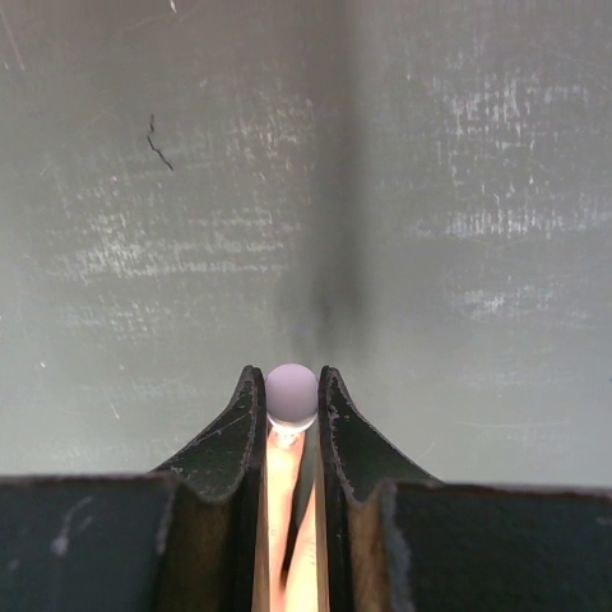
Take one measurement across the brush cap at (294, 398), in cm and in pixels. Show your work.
Actual size ≈ 1.1 cm
Opposite edges: (267, 398), (316, 398)
Apparent size = 316 − 267 = 49 px
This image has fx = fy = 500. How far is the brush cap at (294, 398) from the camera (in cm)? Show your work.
Depth = focal length × actual size ÷ apparent size = 500 × 1.1 ÷ 49 = 11.2 cm
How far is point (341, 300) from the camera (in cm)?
16.5
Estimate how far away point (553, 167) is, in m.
0.139
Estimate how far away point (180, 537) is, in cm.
3.3
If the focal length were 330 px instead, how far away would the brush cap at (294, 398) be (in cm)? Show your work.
Depth = focal length × actual size ÷ apparent size = 330 × 1.1 ÷ 49 = 7.4 cm
